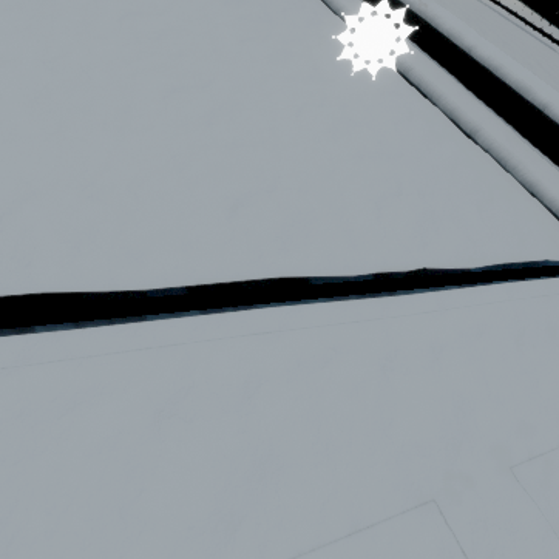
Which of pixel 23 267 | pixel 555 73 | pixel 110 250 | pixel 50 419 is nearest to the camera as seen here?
pixel 50 419

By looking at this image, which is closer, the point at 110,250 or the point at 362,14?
the point at 110,250

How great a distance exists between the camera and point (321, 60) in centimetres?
284

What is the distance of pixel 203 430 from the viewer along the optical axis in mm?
990

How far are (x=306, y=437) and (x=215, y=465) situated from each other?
0.23 metres

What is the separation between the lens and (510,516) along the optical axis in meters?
1.25

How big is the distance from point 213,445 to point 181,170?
0.90m

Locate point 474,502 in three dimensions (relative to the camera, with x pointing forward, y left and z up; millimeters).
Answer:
(1222, -419, -492)

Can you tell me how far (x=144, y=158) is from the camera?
148 centimetres

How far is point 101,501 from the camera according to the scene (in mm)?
820

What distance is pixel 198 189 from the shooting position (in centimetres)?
152

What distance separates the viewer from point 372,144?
7.71 feet

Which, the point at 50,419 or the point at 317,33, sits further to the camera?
the point at 317,33

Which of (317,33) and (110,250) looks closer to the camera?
(110,250)

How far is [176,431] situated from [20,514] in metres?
0.31

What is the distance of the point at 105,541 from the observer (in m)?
0.79

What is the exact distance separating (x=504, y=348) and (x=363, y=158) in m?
0.94

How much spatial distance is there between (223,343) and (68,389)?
0.38m

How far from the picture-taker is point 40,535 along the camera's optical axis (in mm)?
746

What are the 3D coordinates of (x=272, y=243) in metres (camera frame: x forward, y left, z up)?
(1.50, 0.03, 0.11)

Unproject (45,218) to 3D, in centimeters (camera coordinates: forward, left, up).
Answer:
(113, 58, 15)

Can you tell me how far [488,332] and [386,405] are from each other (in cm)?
60

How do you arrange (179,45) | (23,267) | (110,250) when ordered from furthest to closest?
(179,45) > (110,250) > (23,267)
